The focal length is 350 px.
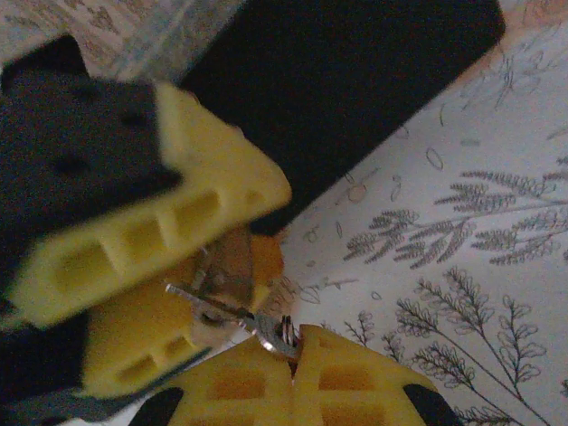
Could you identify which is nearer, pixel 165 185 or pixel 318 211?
pixel 165 185

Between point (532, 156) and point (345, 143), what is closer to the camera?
point (532, 156)

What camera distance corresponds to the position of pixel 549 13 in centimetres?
13.6

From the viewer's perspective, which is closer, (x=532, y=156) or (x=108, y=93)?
(x=108, y=93)

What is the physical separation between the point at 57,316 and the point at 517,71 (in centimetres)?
16.5

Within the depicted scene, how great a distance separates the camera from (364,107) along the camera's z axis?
14.9 cm

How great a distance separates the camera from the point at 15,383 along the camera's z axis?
3.19 inches

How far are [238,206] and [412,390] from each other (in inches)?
2.00

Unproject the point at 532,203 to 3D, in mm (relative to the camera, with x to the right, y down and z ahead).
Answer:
(77, -3, 108)

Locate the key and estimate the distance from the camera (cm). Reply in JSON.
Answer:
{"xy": [217, 307], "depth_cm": 8.2}

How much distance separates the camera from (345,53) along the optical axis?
0.437ft

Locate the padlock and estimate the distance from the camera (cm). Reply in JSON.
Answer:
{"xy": [232, 260], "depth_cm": 8.2}

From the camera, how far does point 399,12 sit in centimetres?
12.8

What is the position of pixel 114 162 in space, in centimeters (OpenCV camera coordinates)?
(-3.0, -0.9, 6.3)

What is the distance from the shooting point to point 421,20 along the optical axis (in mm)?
131

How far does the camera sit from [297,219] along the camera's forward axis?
176 millimetres

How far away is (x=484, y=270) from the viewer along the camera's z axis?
0.11 meters

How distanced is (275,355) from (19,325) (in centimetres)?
4.8

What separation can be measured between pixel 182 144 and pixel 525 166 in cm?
10.9
